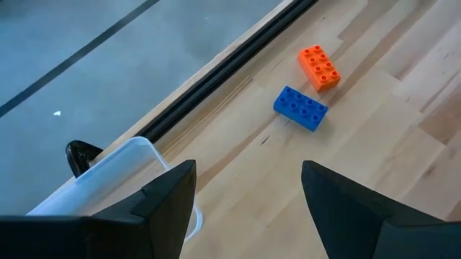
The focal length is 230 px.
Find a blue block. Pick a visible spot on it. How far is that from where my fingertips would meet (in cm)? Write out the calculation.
Where the fingertips would meet: pixel (253, 172), depth: about 11.0 cm
Blue block: pixel (297, 106), depth: about 30.5 cm
Ahead = object depth - fingertip depth = 30.5 - 11.0 = 19.5 cm
Right of the fingertips: about 7.5 cm
Down from the fingertips: about -5.2 cm
Total distance = sqrt(ahead^2 + right^2 + down^2) = sqrt(19.5^2 + 7.5^2 + (-5.2)^2) = 21.5 cm
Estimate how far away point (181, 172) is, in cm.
9.0
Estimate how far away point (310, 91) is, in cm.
33.5
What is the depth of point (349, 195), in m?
0.072
